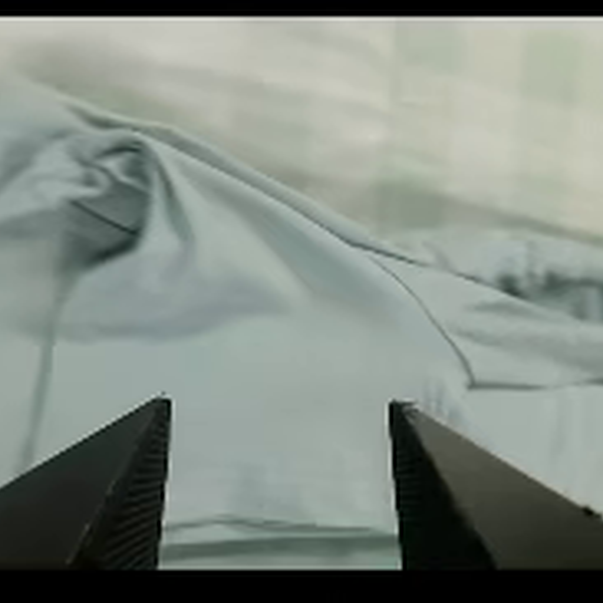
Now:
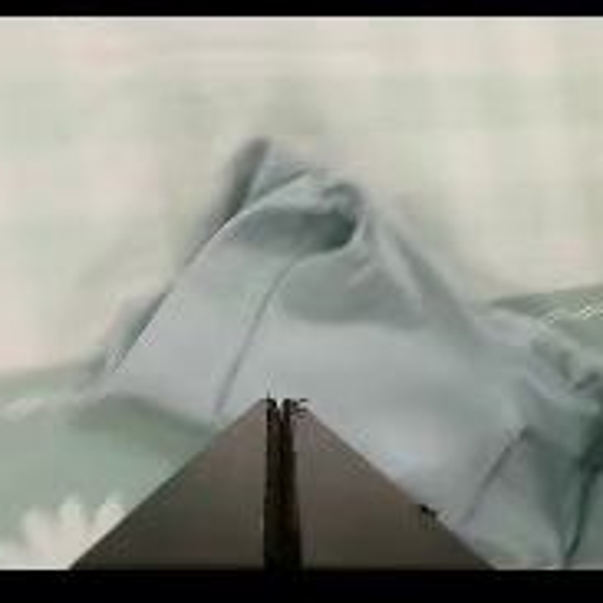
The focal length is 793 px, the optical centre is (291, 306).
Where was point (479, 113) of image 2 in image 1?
out of view
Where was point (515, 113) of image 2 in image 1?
out of view
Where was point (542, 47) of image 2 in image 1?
out of view
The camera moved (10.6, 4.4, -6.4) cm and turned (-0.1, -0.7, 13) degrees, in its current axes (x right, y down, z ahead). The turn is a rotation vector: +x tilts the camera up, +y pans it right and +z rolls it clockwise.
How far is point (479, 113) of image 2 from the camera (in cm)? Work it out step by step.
Match in image 1: out of view, so can't triangulate
Depth: about 53.0 cm
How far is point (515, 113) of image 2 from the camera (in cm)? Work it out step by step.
Match in image 1: out of view, so can't triangulate
Depth: about 54.3 cm
